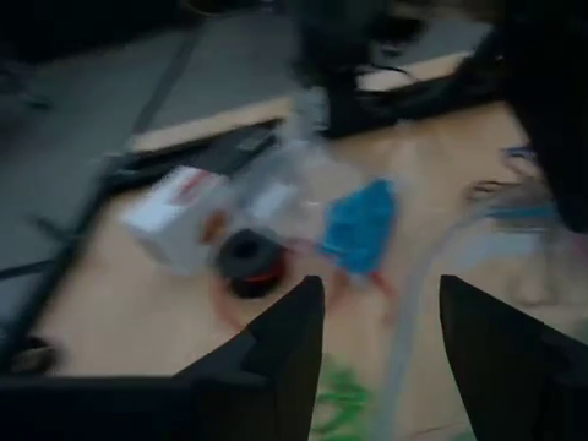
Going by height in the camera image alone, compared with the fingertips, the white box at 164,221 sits higher.
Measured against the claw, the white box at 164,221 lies left.
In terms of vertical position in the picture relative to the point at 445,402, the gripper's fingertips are further up.
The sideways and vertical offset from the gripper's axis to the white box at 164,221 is 7.4 inches left and 2.8 inches down.
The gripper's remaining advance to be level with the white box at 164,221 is 10.1 inches.
